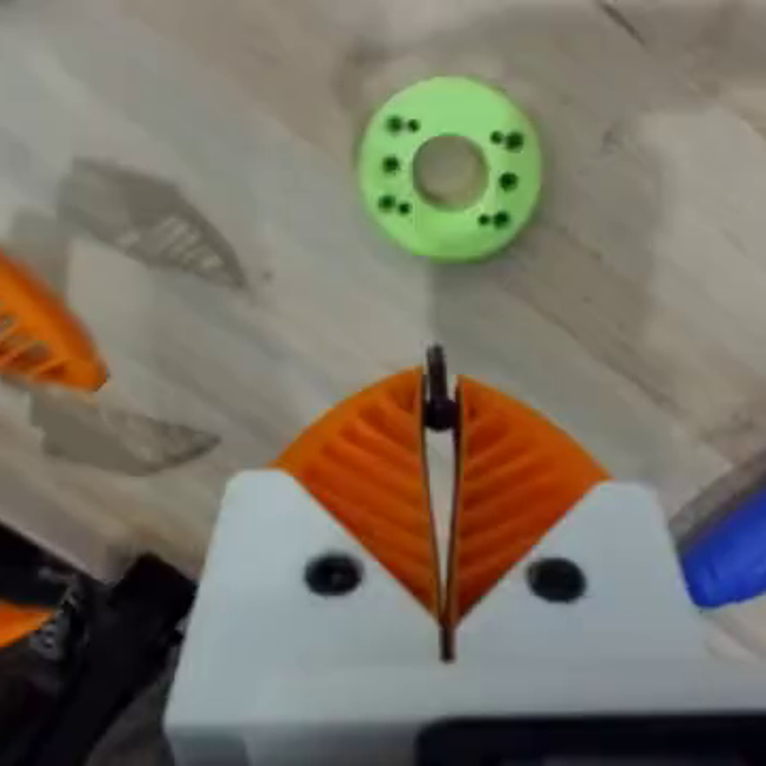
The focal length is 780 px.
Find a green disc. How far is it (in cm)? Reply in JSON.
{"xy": [443, 107], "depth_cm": 36.8}
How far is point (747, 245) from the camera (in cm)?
40.3
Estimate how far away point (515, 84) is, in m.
0.380
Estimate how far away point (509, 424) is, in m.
0.171
